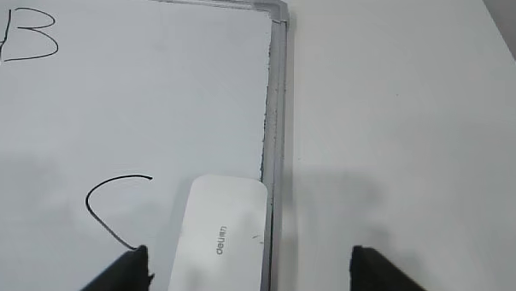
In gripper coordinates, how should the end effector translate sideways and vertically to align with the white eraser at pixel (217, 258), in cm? left by 1.9 centimeters; down by 9.0 centimeters
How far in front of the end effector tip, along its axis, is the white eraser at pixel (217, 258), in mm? ~144 millimeters
